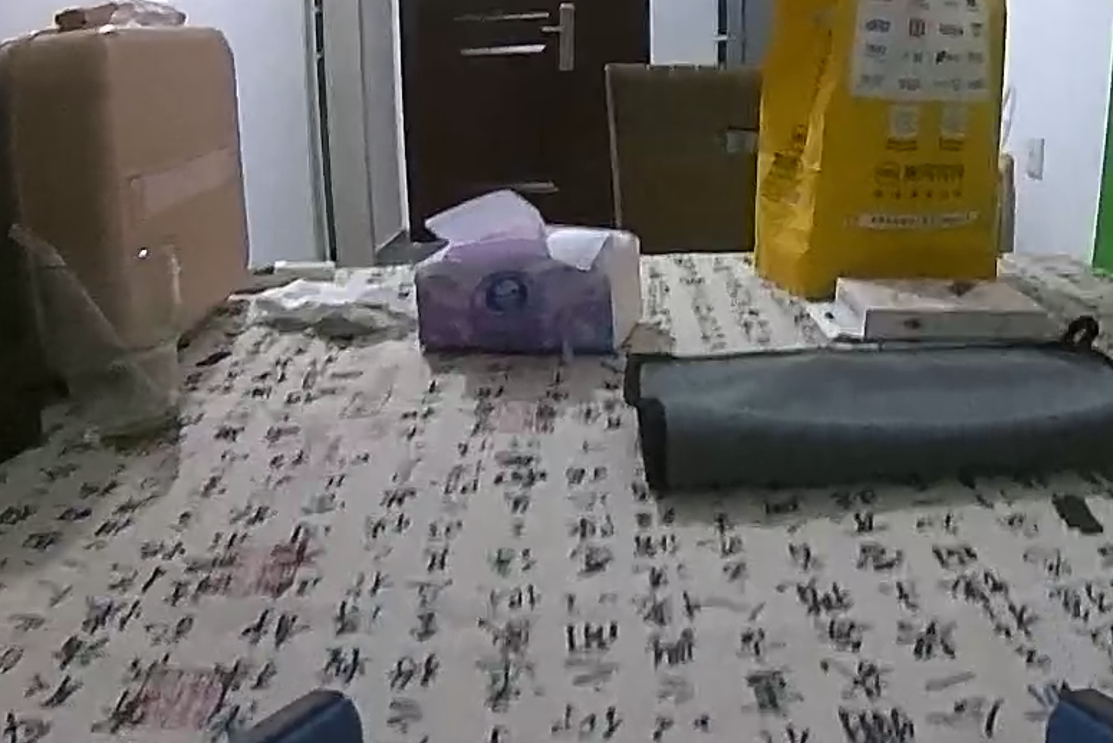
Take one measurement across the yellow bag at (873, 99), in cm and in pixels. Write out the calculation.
True size ≈ 19.0 cm
Edges: (762, 96), (998, 104)
Size in pixels = √((998 − 762)² + (104 − 96)²) = 236 px
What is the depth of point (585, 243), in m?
0.68
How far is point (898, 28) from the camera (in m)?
0.74
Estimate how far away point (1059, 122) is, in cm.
209.2
